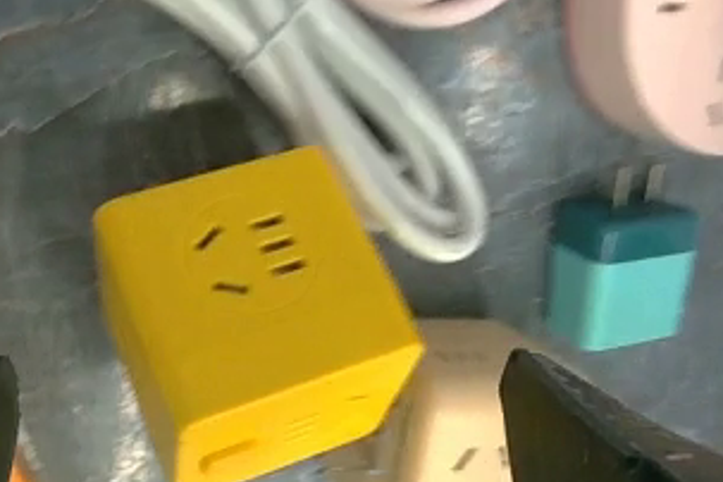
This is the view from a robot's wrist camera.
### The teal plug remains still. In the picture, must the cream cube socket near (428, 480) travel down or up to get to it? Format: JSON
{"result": "up"}

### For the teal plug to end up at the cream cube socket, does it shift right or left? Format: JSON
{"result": "left"}

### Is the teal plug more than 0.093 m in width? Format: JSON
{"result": false}

